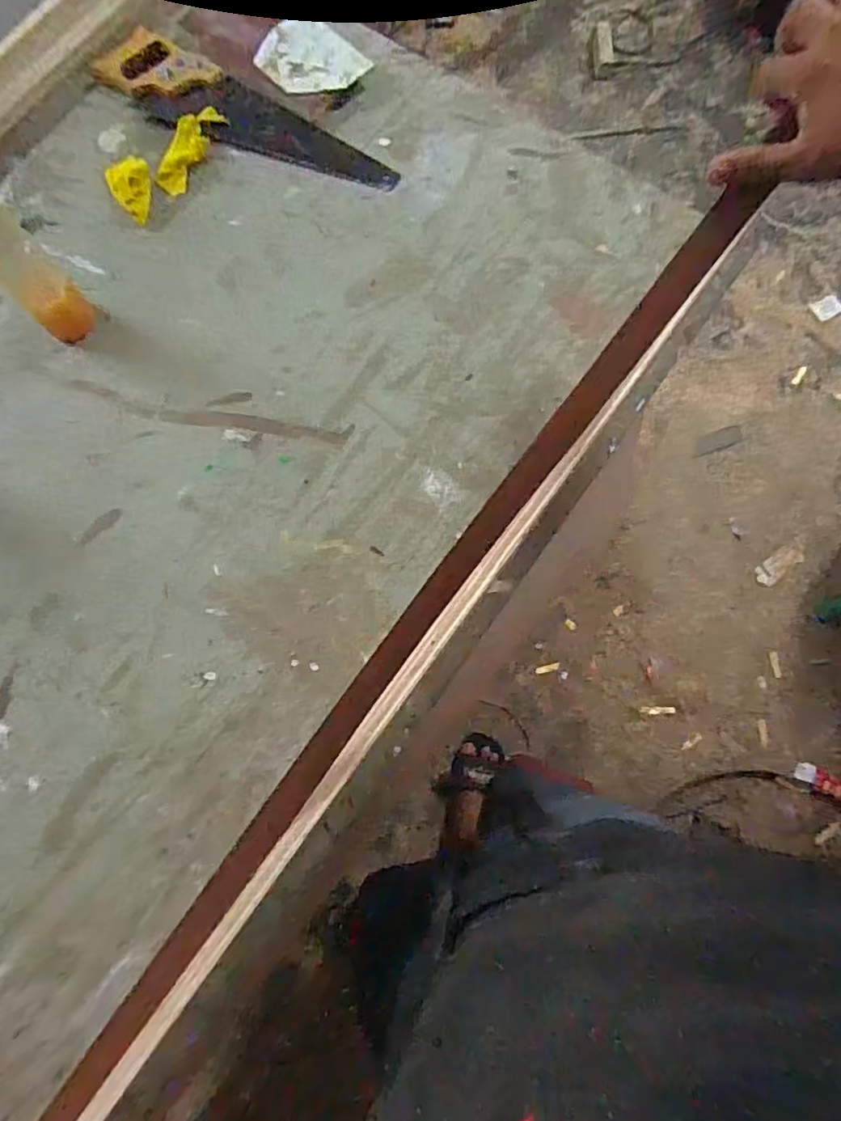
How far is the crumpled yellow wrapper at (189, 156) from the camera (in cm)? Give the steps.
Endpoints: (211, 106), (166, 194)
Real size ≈ 12.3 cm
Apparent size = √((211 - 166)² + (194 - 106)²) = 99 px
Focal length ≈ 590 px
Depth = focal length · real size / apparent size = 590 · 12.3 / 99 = 73.3 cm
